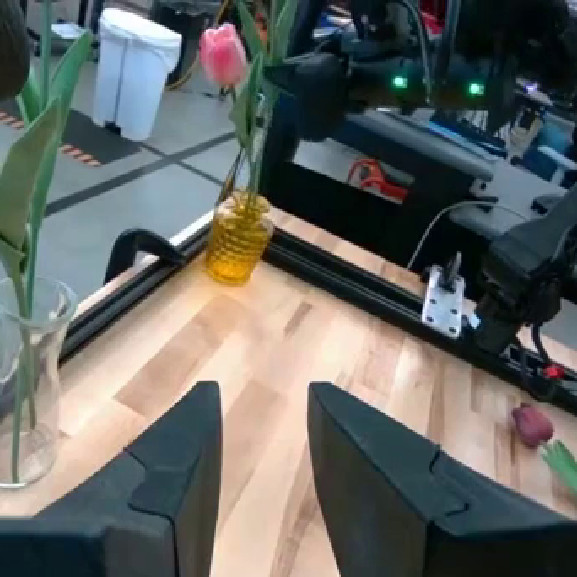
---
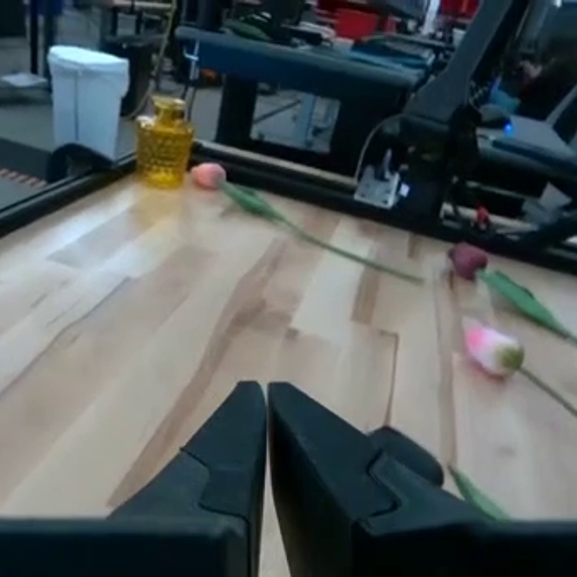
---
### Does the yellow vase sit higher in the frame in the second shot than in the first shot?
Yes

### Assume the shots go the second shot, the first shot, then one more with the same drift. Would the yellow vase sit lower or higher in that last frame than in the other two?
Lower

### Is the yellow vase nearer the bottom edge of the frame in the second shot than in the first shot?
No

